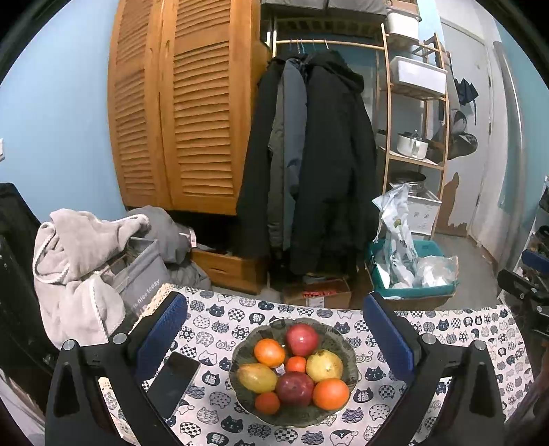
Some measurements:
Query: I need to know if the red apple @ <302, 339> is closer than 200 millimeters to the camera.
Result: Nope
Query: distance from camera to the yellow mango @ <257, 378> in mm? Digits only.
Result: 299
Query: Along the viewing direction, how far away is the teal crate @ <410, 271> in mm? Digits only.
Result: 628
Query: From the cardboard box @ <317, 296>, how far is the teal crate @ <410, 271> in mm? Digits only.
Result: 406
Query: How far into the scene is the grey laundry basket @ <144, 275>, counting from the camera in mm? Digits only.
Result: 484
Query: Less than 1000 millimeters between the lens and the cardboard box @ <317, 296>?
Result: Yep
